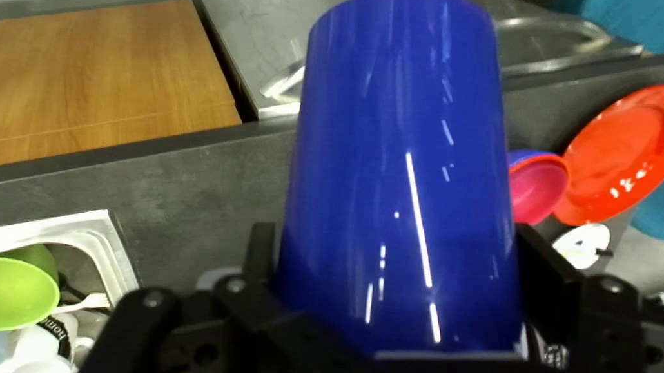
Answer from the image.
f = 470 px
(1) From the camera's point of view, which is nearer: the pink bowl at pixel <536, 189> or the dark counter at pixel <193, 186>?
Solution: The dark counter
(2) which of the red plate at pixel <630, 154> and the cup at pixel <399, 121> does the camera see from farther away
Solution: The red plate
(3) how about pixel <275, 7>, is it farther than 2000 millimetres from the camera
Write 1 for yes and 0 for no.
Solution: 0
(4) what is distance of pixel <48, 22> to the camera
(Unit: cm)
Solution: Approx. 97.6 centimetres
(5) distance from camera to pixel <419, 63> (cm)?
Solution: Approx. 13.6 centimetres
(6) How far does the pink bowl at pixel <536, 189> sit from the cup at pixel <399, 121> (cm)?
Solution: Approx. 61.5 centimetres
